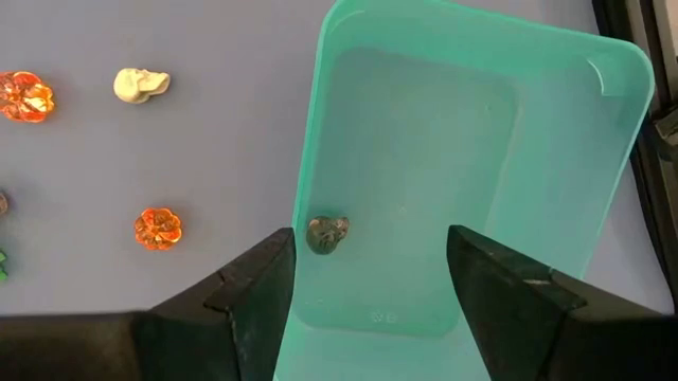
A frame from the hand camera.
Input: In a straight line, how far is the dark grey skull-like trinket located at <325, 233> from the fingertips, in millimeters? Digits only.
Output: 87
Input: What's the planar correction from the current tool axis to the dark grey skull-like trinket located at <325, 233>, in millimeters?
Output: 17 left / 35 down
